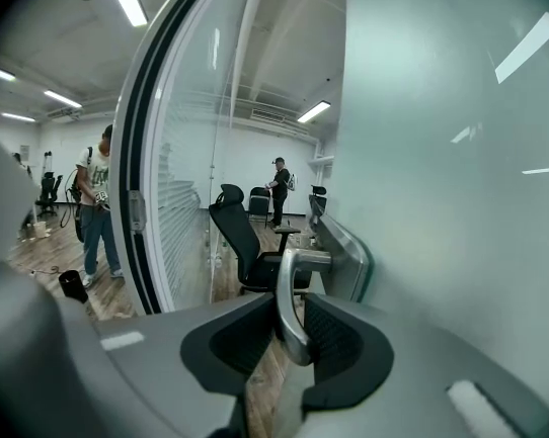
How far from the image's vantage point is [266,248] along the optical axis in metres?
2.53

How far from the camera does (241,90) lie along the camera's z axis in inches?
121.47

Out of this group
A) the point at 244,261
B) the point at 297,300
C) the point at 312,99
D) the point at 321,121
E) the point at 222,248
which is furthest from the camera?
the point at 321,121

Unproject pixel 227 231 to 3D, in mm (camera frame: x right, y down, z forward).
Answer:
(-301, 77, 966)

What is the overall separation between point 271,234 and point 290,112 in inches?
135.82

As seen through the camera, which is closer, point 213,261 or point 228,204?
point 228,204

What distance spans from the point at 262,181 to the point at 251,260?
379.6 centimetres

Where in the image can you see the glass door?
(471, 164)

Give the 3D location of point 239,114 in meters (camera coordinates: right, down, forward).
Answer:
(-1.034, -2.937, 3.849)

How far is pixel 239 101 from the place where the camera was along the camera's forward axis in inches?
135.67

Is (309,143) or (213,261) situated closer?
(213,261)

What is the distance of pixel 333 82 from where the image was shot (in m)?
2.31

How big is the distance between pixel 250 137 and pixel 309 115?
76.65 inches

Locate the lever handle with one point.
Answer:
(286, 313)

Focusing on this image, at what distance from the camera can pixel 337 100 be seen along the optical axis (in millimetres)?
2831

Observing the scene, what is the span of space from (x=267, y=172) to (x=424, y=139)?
4741 mm

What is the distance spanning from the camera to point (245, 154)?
4.34 meters

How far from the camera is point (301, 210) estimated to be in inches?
198.85

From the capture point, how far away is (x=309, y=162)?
15.389ft
